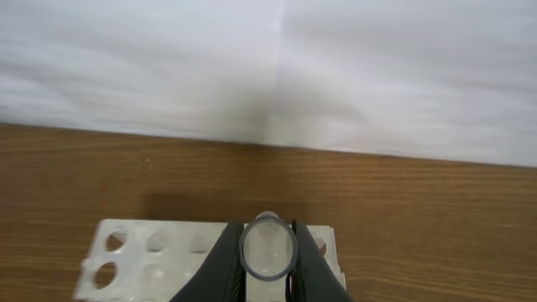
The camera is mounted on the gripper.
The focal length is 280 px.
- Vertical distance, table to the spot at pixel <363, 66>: 136 millimetres.
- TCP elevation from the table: 201 millimetres.
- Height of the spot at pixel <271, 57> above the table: 136 millimetres.
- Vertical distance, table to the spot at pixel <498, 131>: 66 millimetres.
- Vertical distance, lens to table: 301 millimetres.
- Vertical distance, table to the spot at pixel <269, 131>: 28 millimetres.
